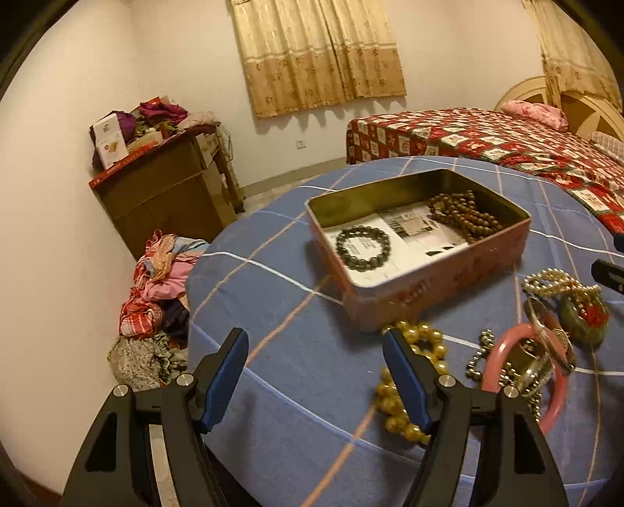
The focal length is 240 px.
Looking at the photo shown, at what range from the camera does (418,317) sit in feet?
0.558

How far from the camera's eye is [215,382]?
0.243 ft

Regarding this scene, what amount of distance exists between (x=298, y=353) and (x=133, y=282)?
50.03 inches

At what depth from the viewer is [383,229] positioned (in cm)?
26.3

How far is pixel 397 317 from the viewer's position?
16.4 centimetres

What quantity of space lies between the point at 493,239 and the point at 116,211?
1405 mm

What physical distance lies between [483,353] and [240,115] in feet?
7.550

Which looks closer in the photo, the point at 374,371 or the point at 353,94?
the point at 374,371

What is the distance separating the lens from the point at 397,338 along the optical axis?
0.326 ft

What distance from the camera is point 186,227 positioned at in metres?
1.080

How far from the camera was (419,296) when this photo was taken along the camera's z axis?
0.517 feet

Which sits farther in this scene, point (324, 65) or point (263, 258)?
point (324, 65)

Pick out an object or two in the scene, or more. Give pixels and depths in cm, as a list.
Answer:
- jewelry-strewn desk [273, 351]: 16.5 cm

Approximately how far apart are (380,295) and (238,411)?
11.8 centimetres

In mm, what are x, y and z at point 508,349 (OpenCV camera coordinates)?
(112, 47, 100)

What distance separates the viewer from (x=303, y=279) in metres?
0.226

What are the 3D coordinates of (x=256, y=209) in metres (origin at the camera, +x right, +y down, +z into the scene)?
(-0.490, -0.501, 1.943)

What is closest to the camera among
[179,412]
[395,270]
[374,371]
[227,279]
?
[179,412]
